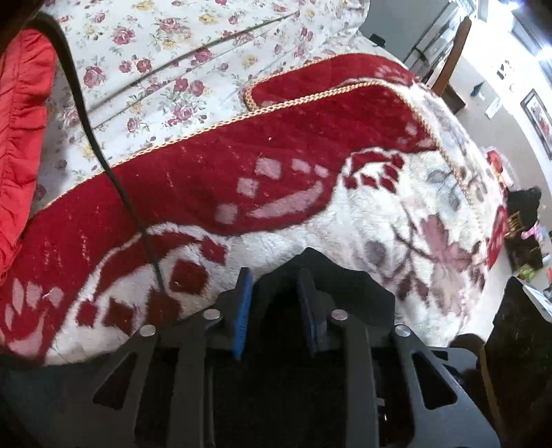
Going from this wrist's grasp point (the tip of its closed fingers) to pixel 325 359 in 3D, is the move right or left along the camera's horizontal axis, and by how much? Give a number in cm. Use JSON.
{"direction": "right", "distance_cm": 2.0}

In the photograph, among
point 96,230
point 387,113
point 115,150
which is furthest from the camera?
point 387,113

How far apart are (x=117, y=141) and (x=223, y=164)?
162 mm

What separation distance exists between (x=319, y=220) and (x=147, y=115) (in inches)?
9.87

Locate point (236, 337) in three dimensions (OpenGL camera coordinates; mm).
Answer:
(-14, -42, -71)

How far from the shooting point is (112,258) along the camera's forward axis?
0.115m

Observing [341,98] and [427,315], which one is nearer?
[427,315]

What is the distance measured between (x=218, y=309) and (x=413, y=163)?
299 millimetres

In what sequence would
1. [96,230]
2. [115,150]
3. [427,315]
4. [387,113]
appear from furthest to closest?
[387,113] → [115,150] → [427,315] → [96,230]

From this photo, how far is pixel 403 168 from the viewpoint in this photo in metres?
0.248

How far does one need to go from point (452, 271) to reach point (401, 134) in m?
0.201

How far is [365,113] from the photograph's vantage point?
0.248 metres

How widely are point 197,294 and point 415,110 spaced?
0.362 m

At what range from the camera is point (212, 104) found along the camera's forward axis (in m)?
0.262

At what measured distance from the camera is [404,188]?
23.7 centimetres

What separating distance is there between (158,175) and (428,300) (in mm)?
287

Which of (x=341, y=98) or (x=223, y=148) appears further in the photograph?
(x=341, y=98)

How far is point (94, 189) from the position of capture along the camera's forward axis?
0.135 metres

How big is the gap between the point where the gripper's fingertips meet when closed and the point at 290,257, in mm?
28

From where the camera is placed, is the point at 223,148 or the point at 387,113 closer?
the point at 223,148

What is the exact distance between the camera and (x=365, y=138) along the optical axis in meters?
0.249

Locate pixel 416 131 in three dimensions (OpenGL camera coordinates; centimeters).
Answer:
(21.0, 14.0, -23.8)

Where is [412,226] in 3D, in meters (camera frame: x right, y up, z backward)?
(0.156, -0.001, -0.202)

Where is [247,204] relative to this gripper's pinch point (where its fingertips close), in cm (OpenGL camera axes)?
(-2.0, 5.2, -3.6)

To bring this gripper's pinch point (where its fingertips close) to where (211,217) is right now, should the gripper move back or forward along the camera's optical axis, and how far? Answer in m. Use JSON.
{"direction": "forward", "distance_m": 0.024}

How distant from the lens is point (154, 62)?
172 millimetres

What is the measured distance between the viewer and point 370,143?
9.81 inches
